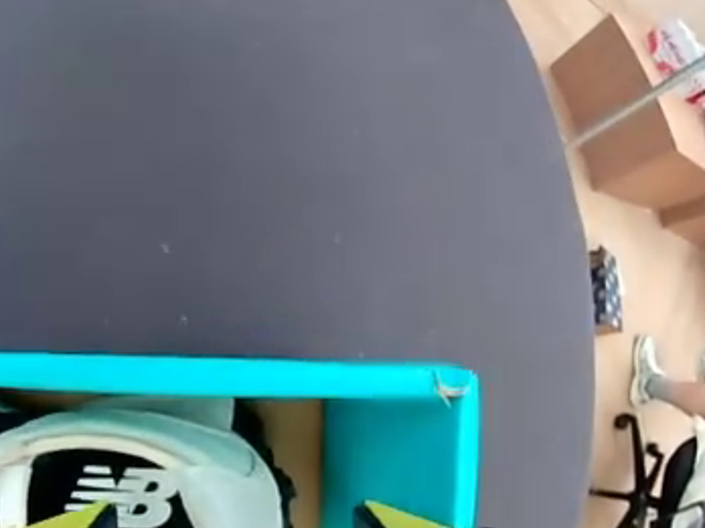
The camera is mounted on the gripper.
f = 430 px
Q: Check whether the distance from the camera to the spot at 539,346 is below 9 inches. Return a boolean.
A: false
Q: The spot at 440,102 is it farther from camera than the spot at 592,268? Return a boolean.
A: false
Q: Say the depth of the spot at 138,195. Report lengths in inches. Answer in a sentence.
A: It's 8.9 inches away.
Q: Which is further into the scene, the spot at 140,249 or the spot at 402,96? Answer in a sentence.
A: The farther one is the spot at 402,96.
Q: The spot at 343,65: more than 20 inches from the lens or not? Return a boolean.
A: false
